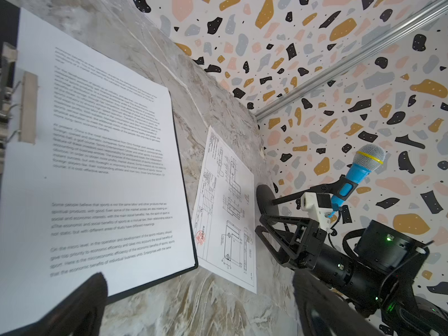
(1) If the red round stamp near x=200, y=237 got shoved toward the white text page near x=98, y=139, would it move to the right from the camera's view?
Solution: no
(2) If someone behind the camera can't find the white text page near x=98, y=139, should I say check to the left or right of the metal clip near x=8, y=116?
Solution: right
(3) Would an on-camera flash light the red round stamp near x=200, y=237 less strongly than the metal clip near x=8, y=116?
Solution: yes
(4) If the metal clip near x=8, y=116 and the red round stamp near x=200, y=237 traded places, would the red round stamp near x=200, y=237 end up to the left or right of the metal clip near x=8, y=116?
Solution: left
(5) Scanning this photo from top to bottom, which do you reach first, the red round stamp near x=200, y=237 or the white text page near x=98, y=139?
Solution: the white text page
